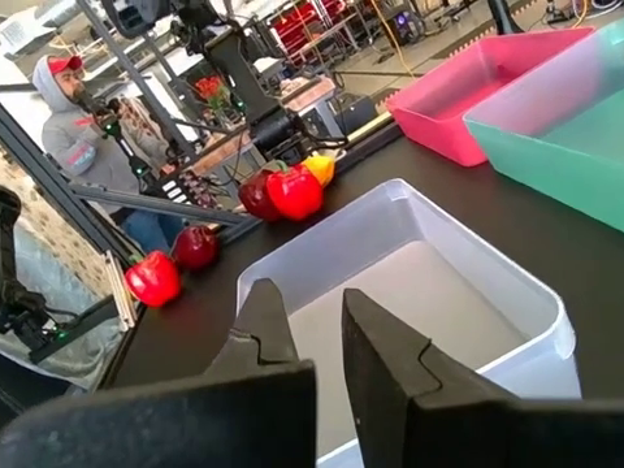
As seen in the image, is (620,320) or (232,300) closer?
(620,320)

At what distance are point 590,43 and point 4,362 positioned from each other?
11.845 ft

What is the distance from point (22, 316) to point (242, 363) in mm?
1030

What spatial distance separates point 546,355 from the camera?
0.202m

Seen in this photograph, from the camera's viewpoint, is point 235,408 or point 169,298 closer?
point 235,408

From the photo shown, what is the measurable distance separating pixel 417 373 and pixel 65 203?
85.7 cm

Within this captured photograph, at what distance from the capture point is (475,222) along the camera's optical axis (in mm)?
423

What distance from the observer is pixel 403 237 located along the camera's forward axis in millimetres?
464

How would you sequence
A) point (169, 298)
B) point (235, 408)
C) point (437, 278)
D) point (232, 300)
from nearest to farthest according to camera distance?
point (235, 408) < point (437, 278) < point (232, 300) < point (169, 298)

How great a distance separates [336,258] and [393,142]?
1.247ft

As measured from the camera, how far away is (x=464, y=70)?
74.4 centimetres

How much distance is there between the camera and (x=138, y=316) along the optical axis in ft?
2.527

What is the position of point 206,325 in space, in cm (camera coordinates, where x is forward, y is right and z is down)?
(58.1, -14.6, 12.6)

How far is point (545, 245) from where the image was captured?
343 mm

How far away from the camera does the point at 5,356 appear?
2881mm

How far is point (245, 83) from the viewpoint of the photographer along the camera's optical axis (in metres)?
0.769

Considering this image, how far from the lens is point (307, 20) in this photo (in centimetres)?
423.4

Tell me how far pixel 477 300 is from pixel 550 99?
277mm

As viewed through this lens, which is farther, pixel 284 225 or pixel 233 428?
pixel 284 225

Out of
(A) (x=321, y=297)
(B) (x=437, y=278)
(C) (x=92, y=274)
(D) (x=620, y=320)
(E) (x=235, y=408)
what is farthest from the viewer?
(C) (x=92, y=274)

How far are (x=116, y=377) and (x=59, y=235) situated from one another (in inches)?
153.98

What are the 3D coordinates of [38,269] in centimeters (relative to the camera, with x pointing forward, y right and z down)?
(365.9, -241.5, 31.5)

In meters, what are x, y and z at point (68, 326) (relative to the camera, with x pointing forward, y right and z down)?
(0.903, -0.530, 0.202)
